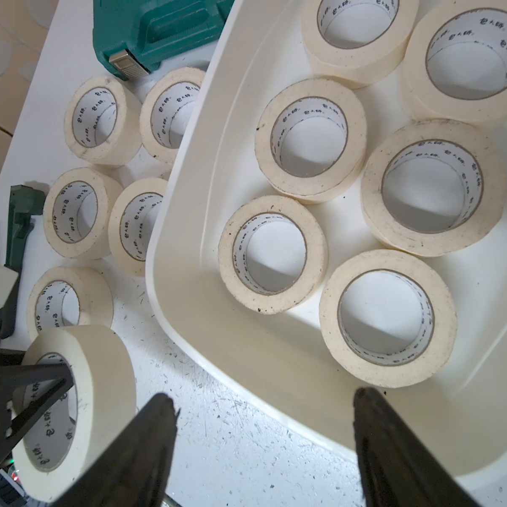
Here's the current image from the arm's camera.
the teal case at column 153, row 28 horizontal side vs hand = left
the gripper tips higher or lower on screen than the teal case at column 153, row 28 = lower
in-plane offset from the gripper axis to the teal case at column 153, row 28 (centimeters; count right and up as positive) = -13.9, 16.2
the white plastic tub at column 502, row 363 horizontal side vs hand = right
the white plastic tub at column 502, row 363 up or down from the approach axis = down
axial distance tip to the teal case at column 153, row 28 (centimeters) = 38.5
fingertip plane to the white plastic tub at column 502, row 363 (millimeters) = 104
